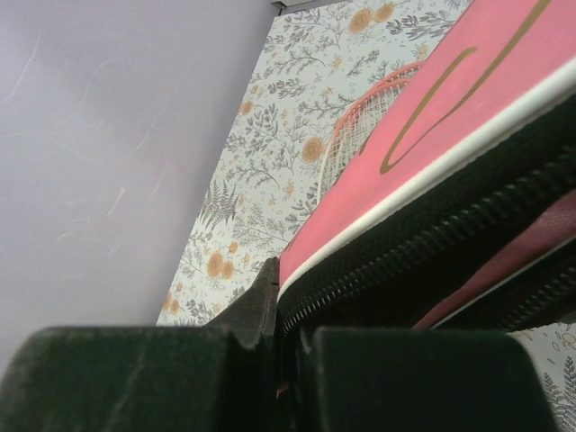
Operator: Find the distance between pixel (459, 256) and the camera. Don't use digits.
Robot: seven centimetres
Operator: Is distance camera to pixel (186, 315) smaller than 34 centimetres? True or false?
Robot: false
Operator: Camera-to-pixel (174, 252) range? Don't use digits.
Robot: seventy-three centimetres
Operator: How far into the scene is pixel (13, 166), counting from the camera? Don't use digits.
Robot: fifty-three centimetres
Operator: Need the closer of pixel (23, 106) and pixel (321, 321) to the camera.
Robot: pixel (321, 321)
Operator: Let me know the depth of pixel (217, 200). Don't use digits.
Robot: sixty-seven centimetres
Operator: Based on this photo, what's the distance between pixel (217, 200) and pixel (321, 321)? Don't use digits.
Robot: sixty-one centimetres
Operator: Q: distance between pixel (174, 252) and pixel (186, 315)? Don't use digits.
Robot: fifteen centimetres
